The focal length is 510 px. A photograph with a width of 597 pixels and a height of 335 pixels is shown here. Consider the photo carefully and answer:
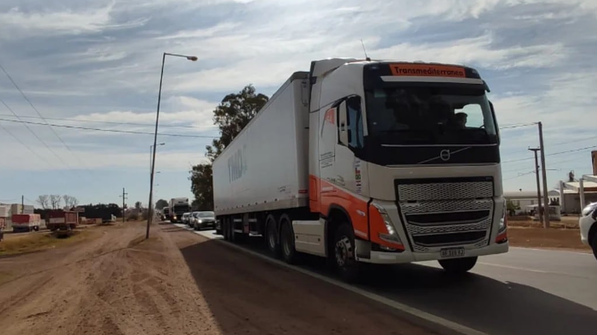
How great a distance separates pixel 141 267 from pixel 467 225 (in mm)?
8325

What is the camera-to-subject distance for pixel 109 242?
27.4 m

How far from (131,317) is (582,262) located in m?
9.02

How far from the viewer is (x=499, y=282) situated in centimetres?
831

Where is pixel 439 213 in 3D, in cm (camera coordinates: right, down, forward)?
(209, 69, 754)

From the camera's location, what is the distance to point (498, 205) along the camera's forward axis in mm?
7901

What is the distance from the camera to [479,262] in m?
11.1

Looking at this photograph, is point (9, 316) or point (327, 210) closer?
point (9, 316)

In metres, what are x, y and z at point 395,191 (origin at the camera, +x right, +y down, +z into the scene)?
(1.43, 0.35, 7.49)

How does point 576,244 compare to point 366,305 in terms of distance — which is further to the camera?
point 576,244

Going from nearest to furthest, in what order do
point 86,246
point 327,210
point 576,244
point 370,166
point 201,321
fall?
1. point 201,321
2. point 370,166
3. point 327,210
4. point 576,244
5. point 86,246

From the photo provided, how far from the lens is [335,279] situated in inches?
367

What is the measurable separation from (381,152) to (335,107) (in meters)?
1.56

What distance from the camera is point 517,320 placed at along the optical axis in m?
5.77

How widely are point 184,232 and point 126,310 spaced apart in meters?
29.1

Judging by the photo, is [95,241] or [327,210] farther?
[95,241]

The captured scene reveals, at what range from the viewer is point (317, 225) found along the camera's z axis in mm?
9820

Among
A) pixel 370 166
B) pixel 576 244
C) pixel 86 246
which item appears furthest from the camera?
pixel 86 246

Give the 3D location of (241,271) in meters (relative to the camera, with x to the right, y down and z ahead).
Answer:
(-1.22, 2.26, 11.18)

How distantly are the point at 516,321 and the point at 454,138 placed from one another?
3.05 m

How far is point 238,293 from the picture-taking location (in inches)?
330

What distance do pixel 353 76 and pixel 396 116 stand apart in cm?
104

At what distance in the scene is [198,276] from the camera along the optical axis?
35.0 ft
